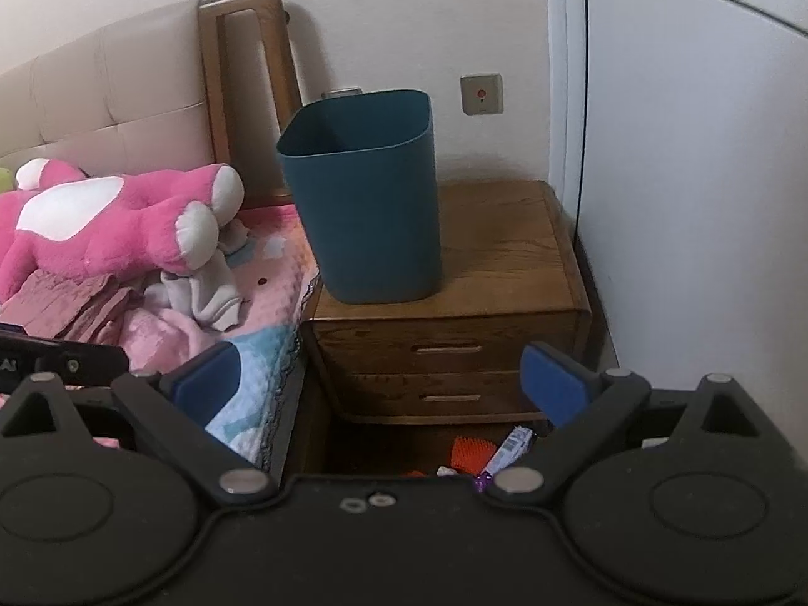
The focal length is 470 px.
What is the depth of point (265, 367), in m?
0.689
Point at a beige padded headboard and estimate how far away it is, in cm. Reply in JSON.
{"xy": [117, 101], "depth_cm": 85.9}
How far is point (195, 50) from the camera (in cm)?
80.3
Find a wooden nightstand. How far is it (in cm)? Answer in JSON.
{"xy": [440, 358], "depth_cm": 80.9}
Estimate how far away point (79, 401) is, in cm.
7.5
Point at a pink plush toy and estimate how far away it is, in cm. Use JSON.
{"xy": [65, 222], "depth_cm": 75.9}
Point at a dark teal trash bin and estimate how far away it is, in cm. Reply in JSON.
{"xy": [356, 157], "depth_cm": 57.6}
